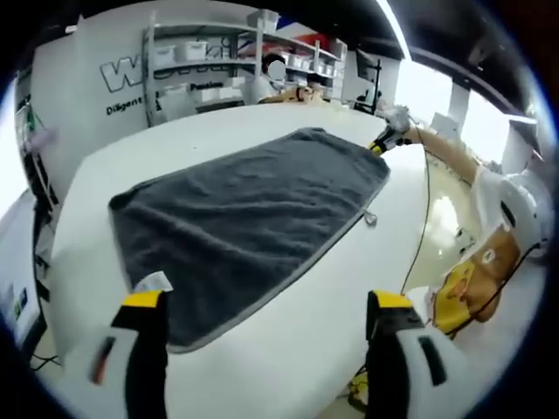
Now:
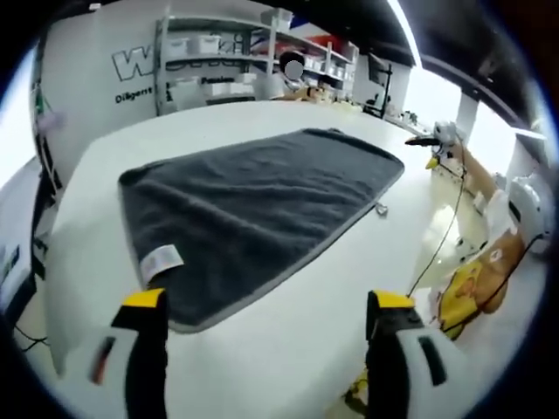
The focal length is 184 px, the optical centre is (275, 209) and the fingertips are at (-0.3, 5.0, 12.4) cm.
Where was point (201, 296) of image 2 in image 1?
[191, 318]
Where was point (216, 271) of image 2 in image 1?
[204, 295]
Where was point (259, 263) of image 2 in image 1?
[244, 285]
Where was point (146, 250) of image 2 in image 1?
[138, 277]
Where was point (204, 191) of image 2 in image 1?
[190, 213]
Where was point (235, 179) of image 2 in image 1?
[220, 197]
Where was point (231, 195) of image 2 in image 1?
[216, 216]
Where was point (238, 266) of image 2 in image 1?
[224, 289]
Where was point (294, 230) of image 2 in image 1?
[279, 249]
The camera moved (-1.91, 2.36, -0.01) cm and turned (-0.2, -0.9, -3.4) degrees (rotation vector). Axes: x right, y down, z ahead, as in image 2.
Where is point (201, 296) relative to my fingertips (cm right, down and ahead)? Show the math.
Same point in image 1: (191, 318)
Lens distortion: too large to triangulate
Estimated depth ≈ 14.9 cm
Right of the camera ≈ -6.9 cm
Down from the camera ≈ 8.2 cm
From the fingertips = (right, down, depth) − fingertips = (-6.9, 8.2, 14.9) − (-0.3, 5.0, 12.4) = (-6.6, 3.2, 2.5) cm
Would the fingertips close on that exact spot? no
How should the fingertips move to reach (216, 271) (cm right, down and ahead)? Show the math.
Same point in image 1: (204, 295)
Lens distortion: too large to triangulate
Estimated depth ≈ 17.1 cm
Right of the camera ≈ -5.9 cm
Down from the camera ≈ 6.3 cm
From the fingertips = (right, down, depth) − fingertips = (-5.9, 6.3, 17.1) − (-0.3, 5.0, 12.4) = (-5.6, 1.3, 4.7) cm
Would the fingertips close on that exact spot? no
